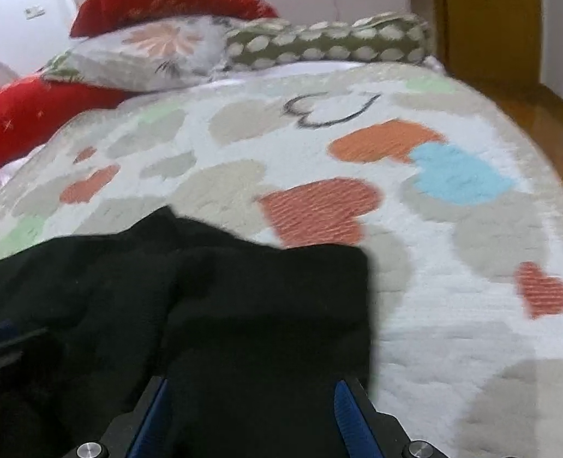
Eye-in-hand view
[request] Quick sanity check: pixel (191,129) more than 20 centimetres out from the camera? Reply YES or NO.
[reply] YES.
